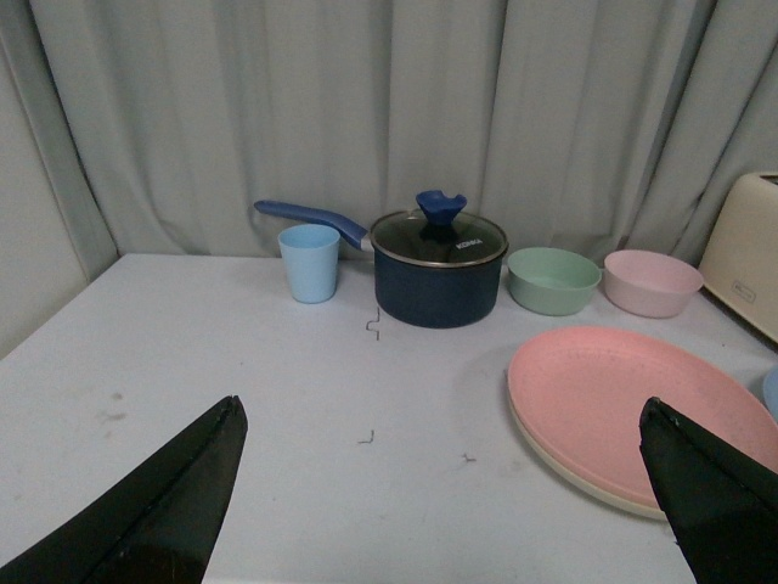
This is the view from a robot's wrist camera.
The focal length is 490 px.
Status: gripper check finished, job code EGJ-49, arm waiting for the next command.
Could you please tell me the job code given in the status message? EGJ-49
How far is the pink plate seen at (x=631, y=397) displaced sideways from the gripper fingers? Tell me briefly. 23.0 centimeters to the right or so.
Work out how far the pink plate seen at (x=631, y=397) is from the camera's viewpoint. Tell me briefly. 47.5 centimeters, roughly.
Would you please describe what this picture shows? A white table in front of a grey curtain holds a light blue cup, a dark blue pot, green and pink bowls, a pink plate and a cream toaster, with two dark gripper fingers in the foreground.
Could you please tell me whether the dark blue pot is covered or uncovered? The pot is covered with its lid.
